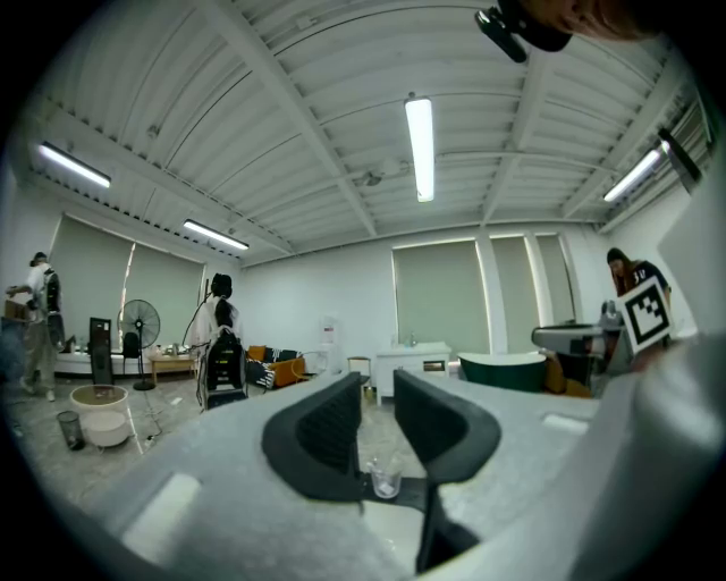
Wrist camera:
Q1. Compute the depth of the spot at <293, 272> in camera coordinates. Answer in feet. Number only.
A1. 11.0

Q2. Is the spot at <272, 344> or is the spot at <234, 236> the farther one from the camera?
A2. spot at <272, 344>

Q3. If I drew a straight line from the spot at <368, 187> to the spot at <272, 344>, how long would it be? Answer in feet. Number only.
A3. 10.9

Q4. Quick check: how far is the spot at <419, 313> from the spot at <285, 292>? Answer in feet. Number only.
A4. 8.6

